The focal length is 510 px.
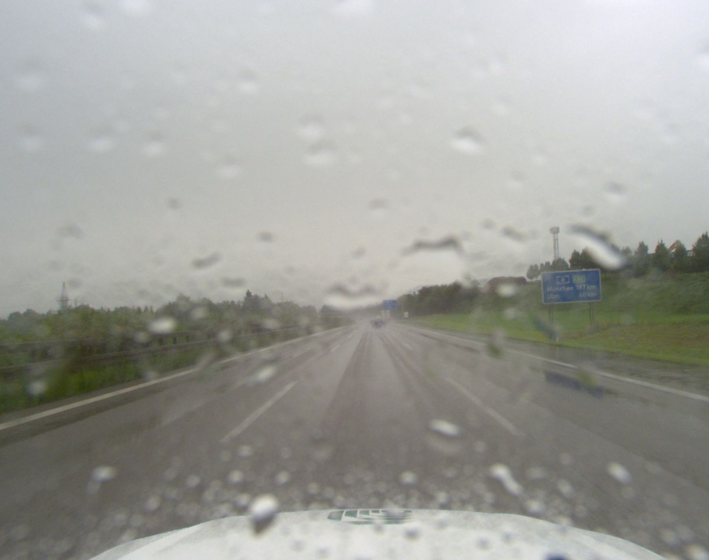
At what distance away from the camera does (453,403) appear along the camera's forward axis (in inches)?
341

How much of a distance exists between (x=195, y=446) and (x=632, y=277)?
29848mm

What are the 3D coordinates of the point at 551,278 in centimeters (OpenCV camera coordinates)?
(1190, 0, 3103)

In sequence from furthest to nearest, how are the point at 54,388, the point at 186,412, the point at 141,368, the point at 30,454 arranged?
the point at 141,368
the point at 54,388
the point at 186,412
the point at 30,454

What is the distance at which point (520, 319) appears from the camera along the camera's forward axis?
31.5 meters

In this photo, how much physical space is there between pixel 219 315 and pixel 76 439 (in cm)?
1773

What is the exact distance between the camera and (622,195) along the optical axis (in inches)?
1170

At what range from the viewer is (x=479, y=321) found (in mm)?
32131

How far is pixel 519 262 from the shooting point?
31.6 meters

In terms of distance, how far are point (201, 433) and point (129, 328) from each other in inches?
353

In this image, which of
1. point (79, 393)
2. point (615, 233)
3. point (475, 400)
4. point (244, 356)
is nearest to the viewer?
point (475, 400)

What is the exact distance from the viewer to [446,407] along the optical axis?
330 inches

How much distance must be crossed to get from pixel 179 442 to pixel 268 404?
9.00ft

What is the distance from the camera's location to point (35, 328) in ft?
38.5

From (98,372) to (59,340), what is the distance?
1158 mm

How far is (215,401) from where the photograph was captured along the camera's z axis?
9.51m

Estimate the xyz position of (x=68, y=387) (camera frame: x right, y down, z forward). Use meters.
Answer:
(-6.08, 2.27, 10.92)

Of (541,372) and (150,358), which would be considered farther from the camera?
(541,372)

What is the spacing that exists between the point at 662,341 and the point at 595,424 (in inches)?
731

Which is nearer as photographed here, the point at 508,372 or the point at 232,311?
the point at 232,311

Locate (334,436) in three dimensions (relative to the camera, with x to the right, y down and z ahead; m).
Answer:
(-0.25, 1.98, 6.46)

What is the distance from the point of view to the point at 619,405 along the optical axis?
96.1ft
